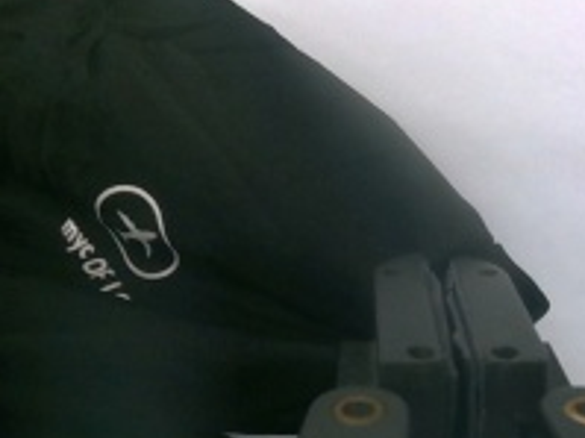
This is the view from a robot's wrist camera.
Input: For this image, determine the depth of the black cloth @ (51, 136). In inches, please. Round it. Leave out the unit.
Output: 7
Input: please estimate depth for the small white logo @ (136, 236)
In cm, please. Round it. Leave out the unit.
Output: 16
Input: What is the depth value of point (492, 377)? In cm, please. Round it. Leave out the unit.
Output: 7
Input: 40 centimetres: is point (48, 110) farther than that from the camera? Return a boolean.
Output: false
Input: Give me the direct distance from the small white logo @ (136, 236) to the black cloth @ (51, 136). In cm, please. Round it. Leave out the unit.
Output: 4
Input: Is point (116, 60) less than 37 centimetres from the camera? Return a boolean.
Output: true
